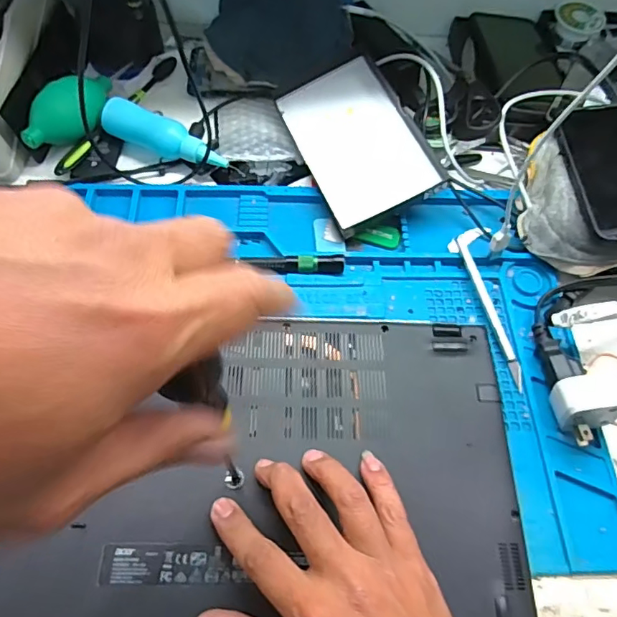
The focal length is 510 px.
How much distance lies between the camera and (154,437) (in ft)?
0.531

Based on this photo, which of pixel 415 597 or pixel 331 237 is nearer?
pixel 415 597

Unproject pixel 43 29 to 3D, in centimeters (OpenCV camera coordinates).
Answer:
(-24.9, -26.2, 47.7)

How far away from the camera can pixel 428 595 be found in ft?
0.876

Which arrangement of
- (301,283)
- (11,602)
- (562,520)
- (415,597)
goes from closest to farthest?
(415,597), (11,602), (562,520), (301,283)

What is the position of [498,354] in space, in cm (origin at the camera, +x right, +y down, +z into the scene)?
(15.1, 3.7, 40.5)

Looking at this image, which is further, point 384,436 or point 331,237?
point 331,237

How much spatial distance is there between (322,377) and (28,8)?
1.398 ft

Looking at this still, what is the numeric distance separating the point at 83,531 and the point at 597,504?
0.341 metres

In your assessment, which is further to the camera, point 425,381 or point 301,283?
point 301,283

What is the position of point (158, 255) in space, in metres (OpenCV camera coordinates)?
(-0.042, -0.015, 0.143)

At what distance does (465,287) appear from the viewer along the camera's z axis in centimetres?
43.6

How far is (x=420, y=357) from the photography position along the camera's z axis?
37.8 centimetres

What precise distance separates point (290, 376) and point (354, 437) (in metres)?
0.064

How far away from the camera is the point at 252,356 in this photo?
0.373 metres

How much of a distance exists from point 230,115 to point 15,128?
19.3 cm

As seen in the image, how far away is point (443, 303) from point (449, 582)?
0.209m

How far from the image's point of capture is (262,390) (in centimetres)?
36.2

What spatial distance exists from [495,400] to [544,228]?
0.165 m

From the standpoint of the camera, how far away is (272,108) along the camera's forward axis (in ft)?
1.683

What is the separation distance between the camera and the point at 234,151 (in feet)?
1.576

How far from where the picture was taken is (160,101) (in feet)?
1.700

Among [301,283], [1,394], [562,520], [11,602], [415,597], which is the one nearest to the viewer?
[1,394]
